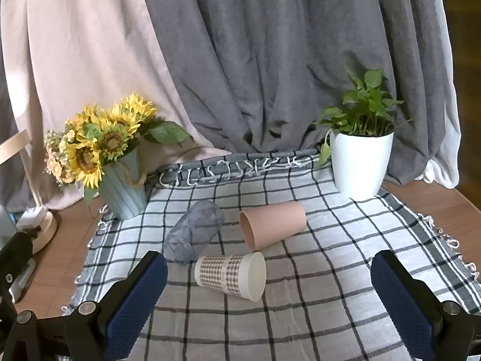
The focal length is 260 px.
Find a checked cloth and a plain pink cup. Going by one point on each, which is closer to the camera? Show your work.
Checked cloth: pixel (308, 311), depth ~ 34.1 cm
Plain pink cup: pixel (272, 222), depth ~ 44.2 cm
Compare the depths: 34.1 < 44.2
Closer: checked cloth
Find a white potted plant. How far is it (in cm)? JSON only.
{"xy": [361, 160], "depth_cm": 50.5}
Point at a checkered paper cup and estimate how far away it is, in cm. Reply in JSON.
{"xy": [231, 277], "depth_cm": 34.3}
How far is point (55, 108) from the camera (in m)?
0.497
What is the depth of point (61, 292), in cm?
36.8
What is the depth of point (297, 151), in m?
0.703
